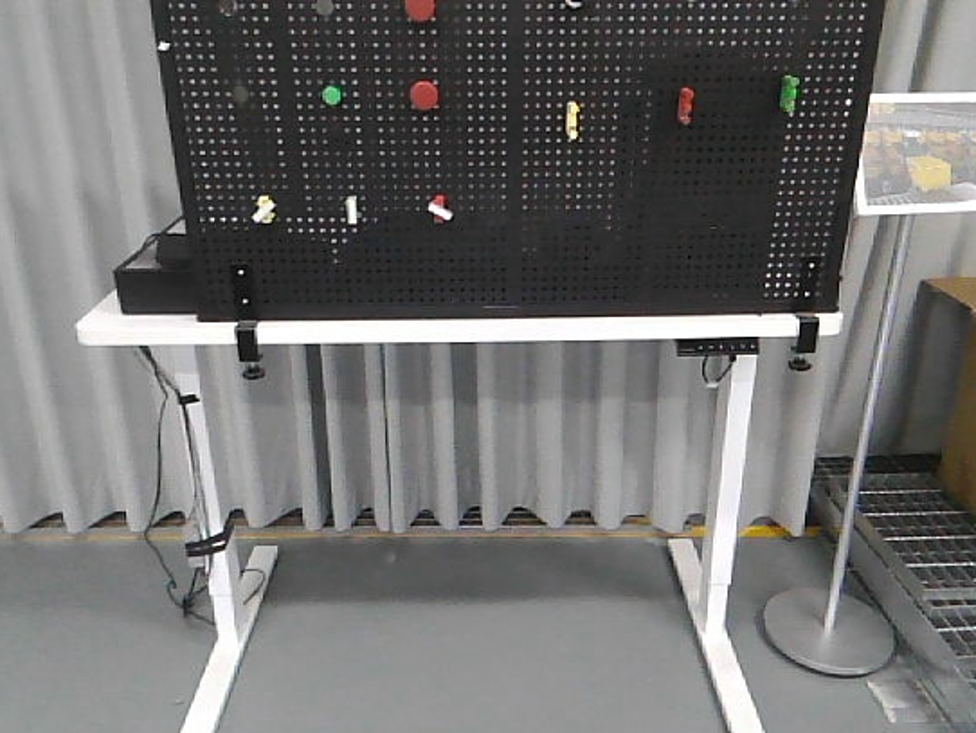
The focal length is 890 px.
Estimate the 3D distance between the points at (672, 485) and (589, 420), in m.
0.268
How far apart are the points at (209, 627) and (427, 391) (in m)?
0.763
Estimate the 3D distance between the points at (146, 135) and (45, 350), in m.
0.609
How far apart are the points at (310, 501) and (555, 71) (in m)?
1.415
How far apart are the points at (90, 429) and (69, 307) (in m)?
0.329
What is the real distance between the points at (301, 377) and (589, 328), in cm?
102.1
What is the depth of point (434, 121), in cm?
125.5
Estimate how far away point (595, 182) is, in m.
1.292
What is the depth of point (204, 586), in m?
2.152
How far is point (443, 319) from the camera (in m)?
1.377
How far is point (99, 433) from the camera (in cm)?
233.2
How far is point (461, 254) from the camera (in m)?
1.329
